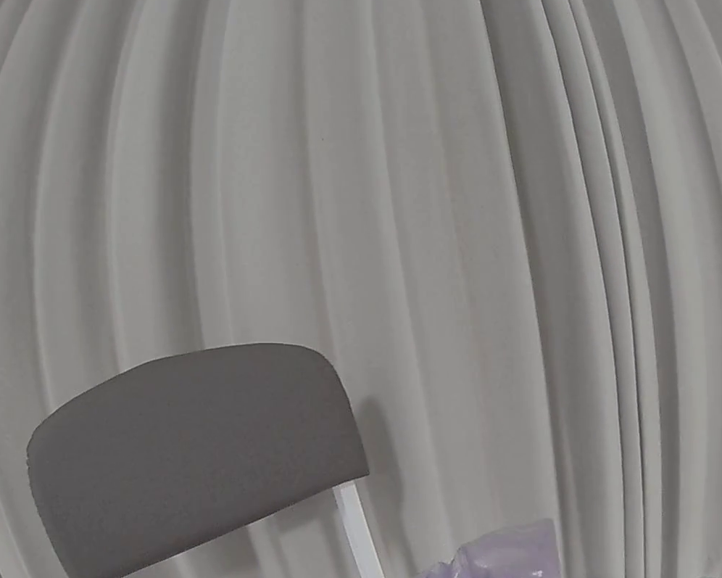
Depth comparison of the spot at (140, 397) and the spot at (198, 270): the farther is the spot at (198, 270).
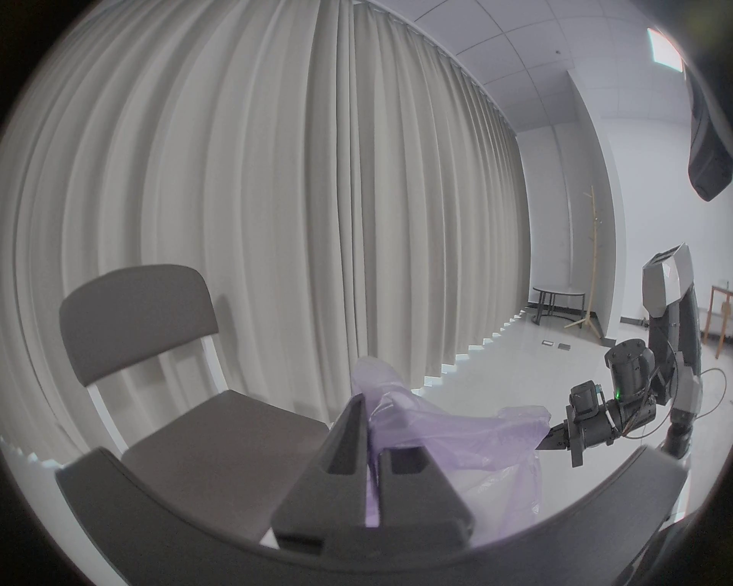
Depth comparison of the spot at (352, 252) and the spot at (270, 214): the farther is the spot at (352, 252).
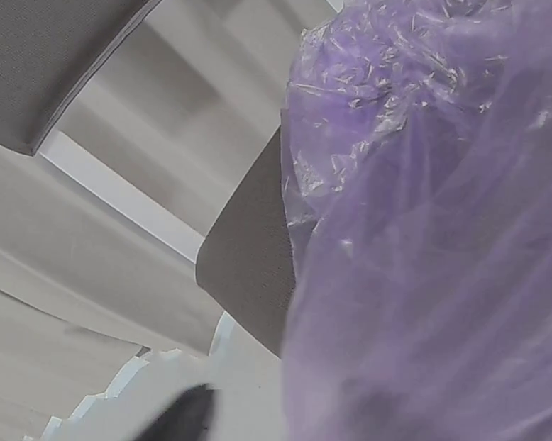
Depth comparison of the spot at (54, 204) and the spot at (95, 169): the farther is the spot at (54, 204).
